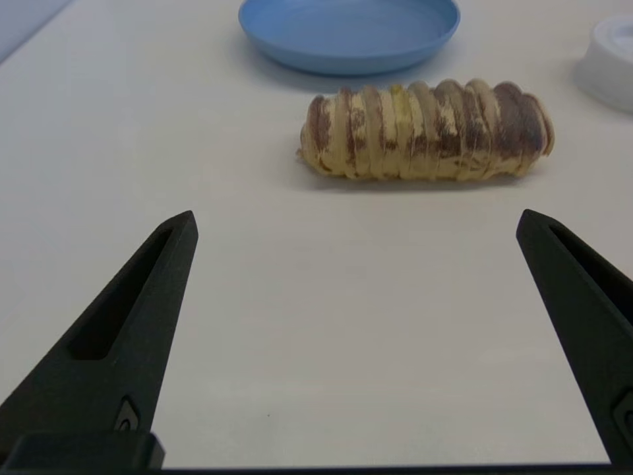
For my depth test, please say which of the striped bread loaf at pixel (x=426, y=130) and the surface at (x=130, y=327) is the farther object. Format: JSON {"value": "striped bread loaf at pixel (x=426, y=130)"}
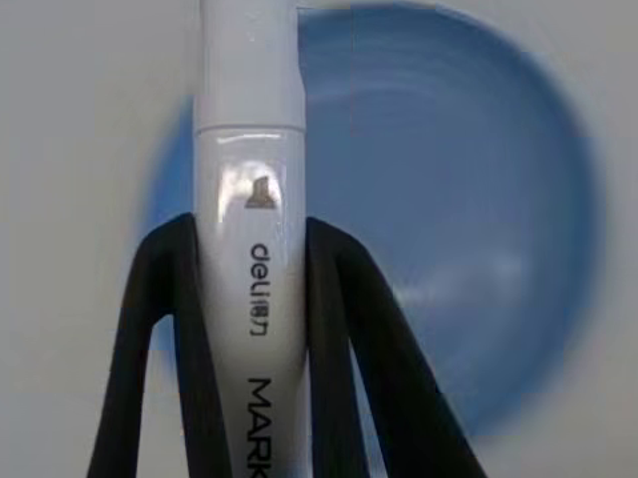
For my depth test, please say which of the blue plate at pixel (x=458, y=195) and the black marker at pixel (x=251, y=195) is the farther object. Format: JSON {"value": "blue plate"}
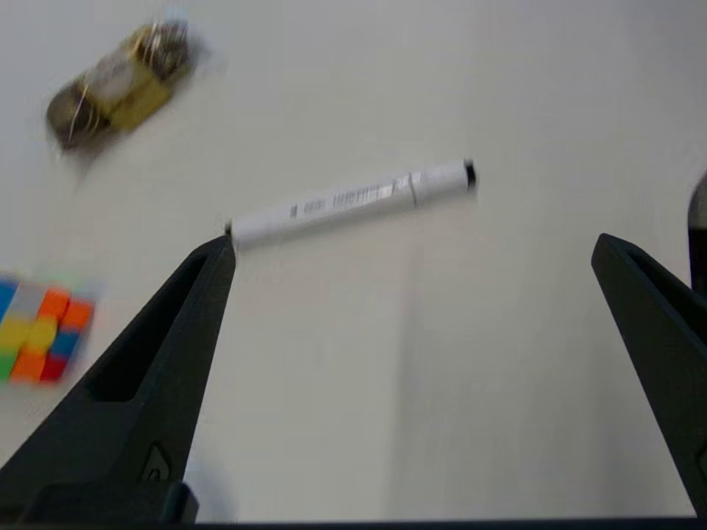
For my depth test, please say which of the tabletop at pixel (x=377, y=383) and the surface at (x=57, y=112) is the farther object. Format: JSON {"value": "surface at (x=57, y=112)"}
